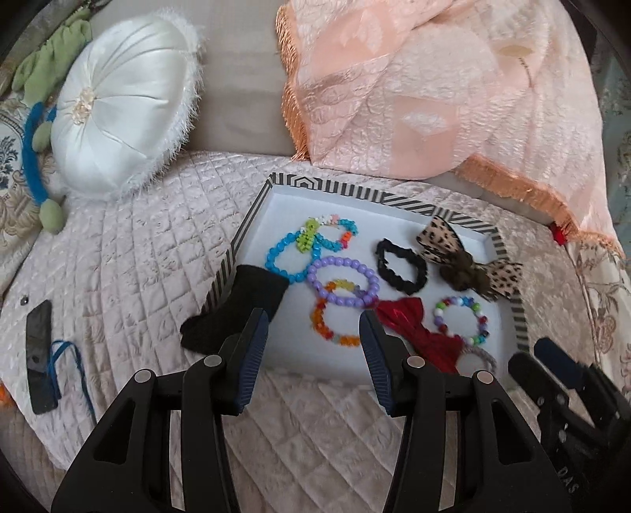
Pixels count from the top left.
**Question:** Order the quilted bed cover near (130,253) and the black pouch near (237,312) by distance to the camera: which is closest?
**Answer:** black pouch

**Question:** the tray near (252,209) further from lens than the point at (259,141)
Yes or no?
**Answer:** No

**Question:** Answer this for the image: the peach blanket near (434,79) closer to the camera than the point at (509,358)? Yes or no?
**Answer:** No

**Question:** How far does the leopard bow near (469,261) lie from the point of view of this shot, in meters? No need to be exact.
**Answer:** 0.23

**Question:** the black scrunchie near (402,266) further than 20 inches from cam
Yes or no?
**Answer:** No

